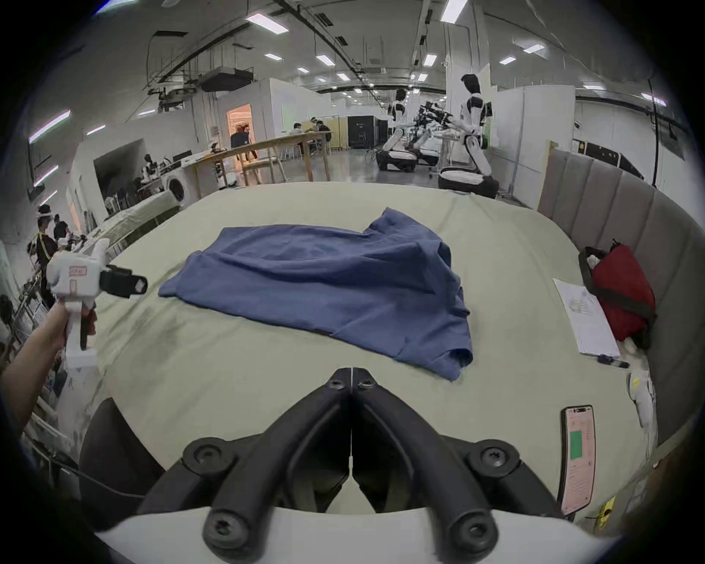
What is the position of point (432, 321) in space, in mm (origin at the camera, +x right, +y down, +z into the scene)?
(113, 55, 276)

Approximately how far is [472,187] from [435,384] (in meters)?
2.34

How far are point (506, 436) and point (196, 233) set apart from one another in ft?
3.14

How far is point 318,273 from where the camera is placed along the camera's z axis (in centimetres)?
34.4

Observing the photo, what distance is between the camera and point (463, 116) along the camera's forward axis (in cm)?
156.7

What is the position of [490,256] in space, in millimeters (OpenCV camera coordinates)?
(326, -61, 420)

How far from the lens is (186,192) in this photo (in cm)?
198.6

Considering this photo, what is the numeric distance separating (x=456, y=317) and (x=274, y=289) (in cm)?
29.7

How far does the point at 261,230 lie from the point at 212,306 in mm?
281

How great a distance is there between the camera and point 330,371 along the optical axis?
24.1cm

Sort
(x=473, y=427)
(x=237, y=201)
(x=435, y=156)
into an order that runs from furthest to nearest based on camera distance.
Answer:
1. (x=435, y=156)
2. (x=237, y=201)
3. (x=473, y=427)

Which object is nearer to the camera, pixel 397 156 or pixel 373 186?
pixel 373 186

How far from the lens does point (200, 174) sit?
2.00 metres

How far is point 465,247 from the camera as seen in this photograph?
45.2cm

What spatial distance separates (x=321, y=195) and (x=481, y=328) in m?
0.76

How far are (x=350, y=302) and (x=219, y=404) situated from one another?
23.5 centimetres

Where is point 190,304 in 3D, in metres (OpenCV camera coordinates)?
(-0.324, 0.045, 0.333)

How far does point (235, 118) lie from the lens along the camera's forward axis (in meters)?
5.22

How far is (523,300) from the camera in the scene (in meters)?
0.31

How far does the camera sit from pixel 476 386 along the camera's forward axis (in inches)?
8.32

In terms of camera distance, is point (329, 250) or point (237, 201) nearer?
point (329, 250)

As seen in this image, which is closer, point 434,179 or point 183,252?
point 183,252

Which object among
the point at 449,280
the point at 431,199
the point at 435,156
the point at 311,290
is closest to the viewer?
the point at 449,280
